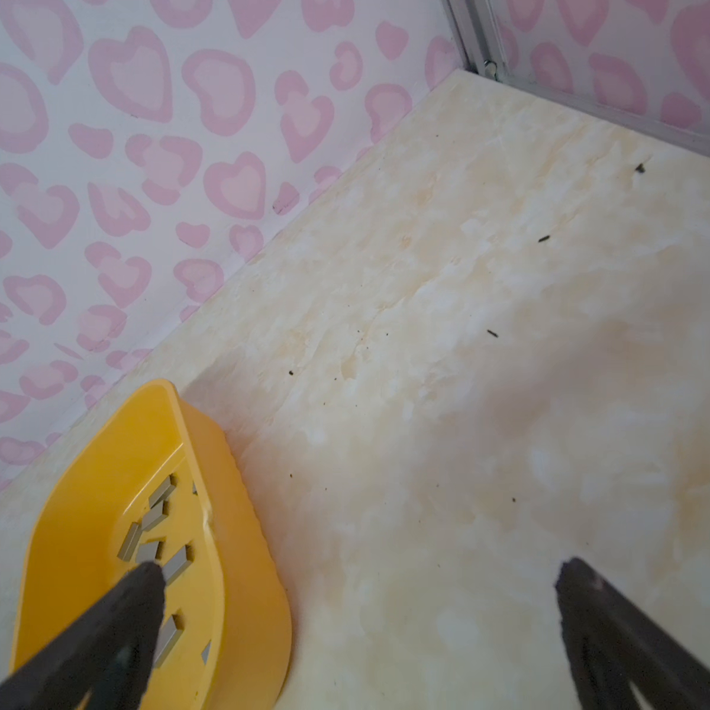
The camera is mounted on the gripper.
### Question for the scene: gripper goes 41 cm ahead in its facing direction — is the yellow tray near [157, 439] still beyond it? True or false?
false

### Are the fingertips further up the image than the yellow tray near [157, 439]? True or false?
false

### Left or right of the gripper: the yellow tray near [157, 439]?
left

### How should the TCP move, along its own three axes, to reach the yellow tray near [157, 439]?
17.2 cm left, 13.2 cm down, 22.0 cm forward

